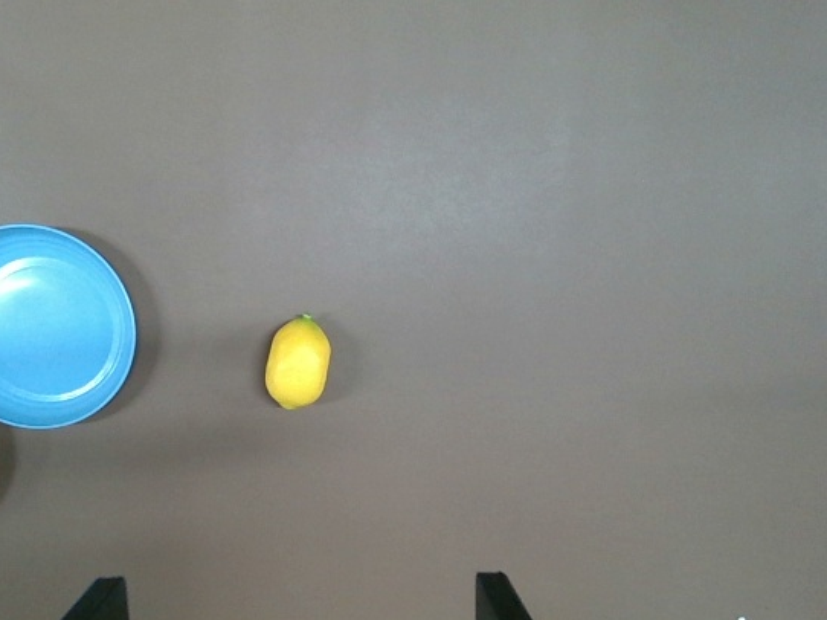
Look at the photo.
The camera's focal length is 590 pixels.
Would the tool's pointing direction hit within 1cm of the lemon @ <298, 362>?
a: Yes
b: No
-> b: No
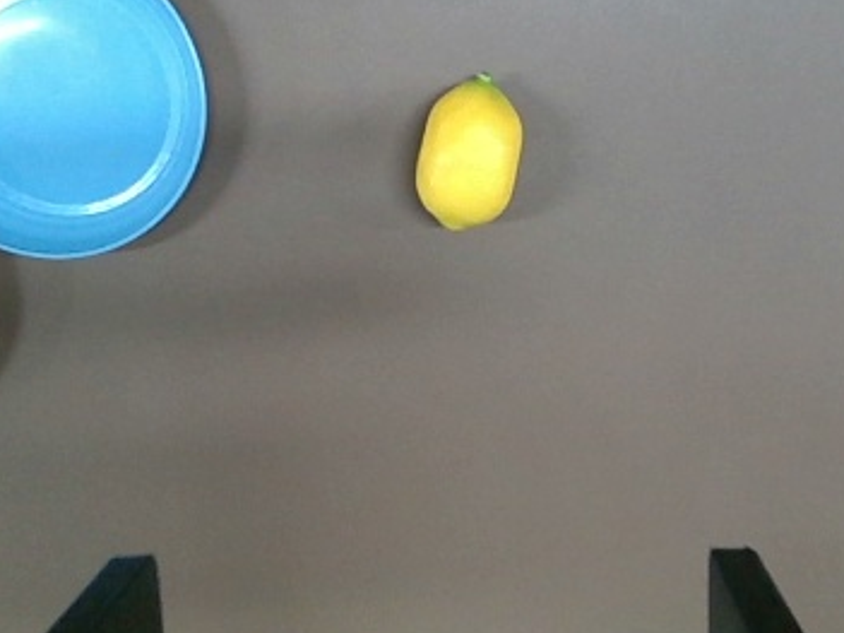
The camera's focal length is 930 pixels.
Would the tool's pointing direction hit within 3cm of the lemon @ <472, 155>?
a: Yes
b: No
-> b: No
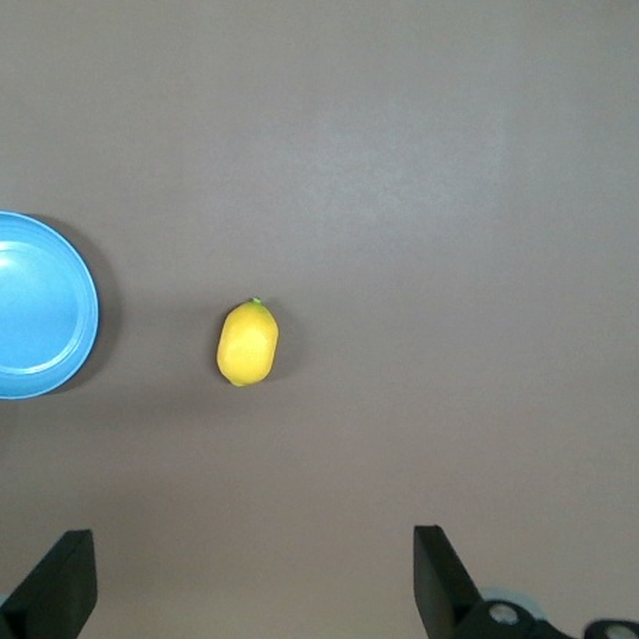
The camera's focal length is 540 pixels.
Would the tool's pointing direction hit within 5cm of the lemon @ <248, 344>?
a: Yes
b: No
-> a: Yes
